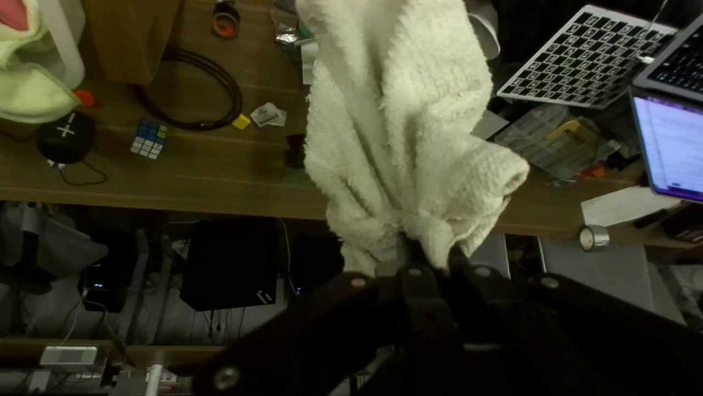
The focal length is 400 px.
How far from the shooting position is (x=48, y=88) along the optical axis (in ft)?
1.274

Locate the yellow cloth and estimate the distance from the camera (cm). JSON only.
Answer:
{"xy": [27, 93], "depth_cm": 37.9}

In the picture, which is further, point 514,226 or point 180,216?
point 180,216

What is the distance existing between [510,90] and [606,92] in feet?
0.730

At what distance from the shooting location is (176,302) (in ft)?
9.341

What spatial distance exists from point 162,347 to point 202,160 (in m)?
1.848

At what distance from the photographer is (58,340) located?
7.107 ft

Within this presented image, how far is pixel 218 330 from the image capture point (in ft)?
9.227

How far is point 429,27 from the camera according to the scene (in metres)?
0.149

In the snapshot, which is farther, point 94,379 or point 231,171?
point 94,379

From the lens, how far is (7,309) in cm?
252.0

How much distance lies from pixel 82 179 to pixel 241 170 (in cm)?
42.0

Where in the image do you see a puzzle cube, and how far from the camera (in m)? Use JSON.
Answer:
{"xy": [149, 138], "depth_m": 0.892}

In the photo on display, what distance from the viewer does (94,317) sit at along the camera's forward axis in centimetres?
266.4

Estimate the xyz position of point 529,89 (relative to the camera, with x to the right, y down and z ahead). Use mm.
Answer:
(326, -204, 747)

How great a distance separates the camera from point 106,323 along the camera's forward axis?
263.8 cm

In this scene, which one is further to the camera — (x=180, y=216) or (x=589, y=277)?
(x=180, y=216)

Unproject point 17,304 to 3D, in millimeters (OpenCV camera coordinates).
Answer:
(-2179, 680, 2621)

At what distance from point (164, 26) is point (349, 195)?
0.532 metres
